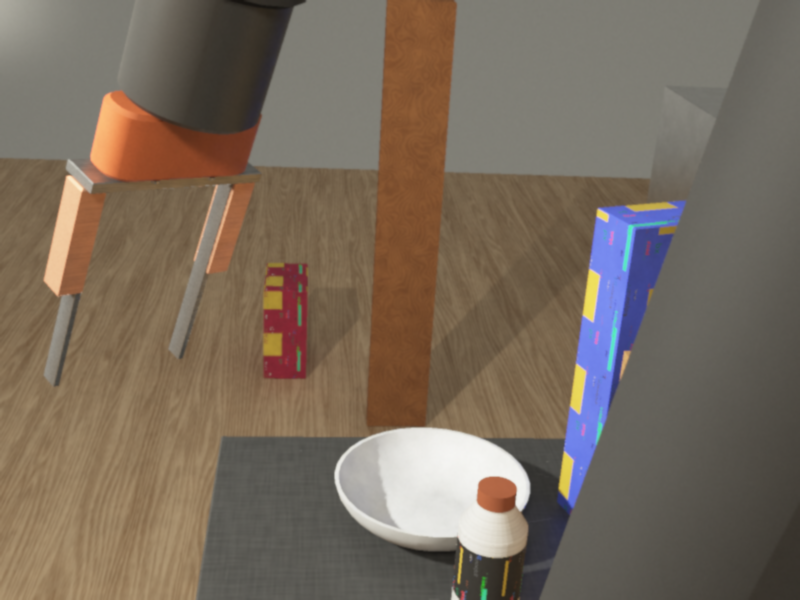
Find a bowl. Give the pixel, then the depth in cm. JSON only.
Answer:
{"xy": [420, 483], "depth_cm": 94.6}

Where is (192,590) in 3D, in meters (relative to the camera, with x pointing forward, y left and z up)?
(2.188, 0.449, -0.629)

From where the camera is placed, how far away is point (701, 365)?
20.1 cm

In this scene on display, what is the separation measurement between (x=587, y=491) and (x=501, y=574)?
1.768 feet

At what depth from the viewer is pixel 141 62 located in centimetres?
46.1

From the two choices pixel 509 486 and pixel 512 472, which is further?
pixel 512 472

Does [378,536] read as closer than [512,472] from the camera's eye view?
Yes

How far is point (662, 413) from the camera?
0.696 feet

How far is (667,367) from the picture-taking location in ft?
0.69

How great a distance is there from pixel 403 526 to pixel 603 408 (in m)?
0.20

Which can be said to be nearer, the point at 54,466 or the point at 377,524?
the point at 377,524

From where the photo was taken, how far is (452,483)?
94.5 centimetres

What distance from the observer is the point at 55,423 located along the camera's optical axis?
2.79 metres

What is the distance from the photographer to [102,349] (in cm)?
321.9

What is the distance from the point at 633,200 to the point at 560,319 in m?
1.63

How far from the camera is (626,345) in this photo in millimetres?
826

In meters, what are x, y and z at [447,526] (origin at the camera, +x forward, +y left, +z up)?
(0.888, -0.042, -0.199)

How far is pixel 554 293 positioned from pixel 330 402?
48.42 inches
